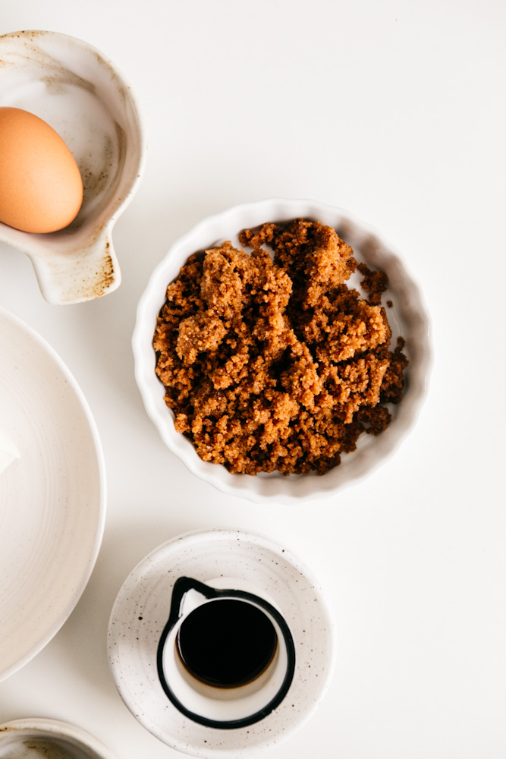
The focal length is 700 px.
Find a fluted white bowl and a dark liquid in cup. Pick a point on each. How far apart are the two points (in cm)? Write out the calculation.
Fluted white bowl: pixel (398, 321), depth ~ 31.3 cm
Dark liquid in cup: pixel (227, 643), depth ~ 31.2 cm
Offset in the image plane ~ 16.3 cm
Depth offset = 31.3 - 31.2 = 0.1 cm
Total distance = sqrt(offset in the image plane**2 + depth offset**2) = sqrt(16.3**2 + 0.1**2) = 16.3 cm
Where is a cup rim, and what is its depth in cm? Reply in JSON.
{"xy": [215, 596], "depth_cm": 26.3}
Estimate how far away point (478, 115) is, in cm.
33.4
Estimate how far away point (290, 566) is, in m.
0.305
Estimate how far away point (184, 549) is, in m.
0.300
